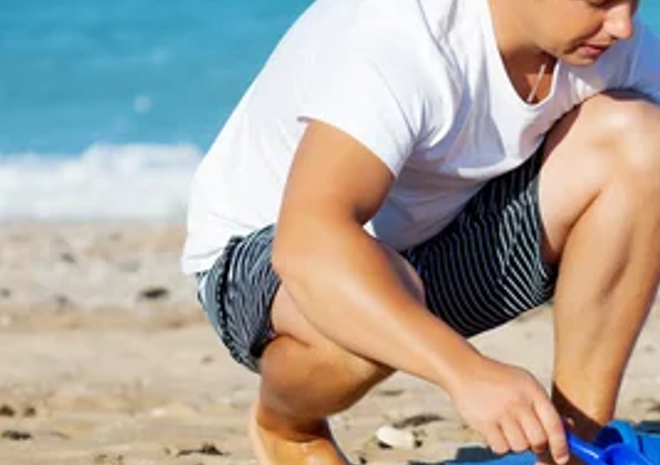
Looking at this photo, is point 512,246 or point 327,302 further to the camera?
point 512,246

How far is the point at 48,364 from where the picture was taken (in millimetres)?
12735

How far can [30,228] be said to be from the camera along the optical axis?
2145 cm

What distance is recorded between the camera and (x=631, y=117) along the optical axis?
24.5 feet

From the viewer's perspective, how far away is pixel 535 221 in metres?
7.62

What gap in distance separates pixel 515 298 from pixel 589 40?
1124 mm

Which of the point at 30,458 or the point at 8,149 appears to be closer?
the point at 30,458

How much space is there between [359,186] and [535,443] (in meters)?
0.67

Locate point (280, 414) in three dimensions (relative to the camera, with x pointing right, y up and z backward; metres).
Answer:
(-0.10, -0.37, -7.74)

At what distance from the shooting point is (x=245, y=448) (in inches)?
373

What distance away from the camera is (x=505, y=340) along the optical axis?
13180mm

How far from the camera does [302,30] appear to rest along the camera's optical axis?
7489 mm

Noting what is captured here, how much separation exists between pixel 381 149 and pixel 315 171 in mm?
125

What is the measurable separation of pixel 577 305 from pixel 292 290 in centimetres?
110

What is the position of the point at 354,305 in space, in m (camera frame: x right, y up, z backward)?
(0.04, -0.12, -6.44)

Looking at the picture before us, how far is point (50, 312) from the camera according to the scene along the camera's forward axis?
1497cm

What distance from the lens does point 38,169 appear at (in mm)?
27674

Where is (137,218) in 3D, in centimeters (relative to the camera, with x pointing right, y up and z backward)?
(-118, 8, -2321)

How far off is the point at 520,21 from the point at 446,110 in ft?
0.72

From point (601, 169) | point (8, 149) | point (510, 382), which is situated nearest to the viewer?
point (510, 382)

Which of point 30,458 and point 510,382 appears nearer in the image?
point 510,382

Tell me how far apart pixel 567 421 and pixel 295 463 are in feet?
1.97

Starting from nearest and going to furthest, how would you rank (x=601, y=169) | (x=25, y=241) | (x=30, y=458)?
(x=601, y=169)
(x=30, y=458)
(x=25, y=241)
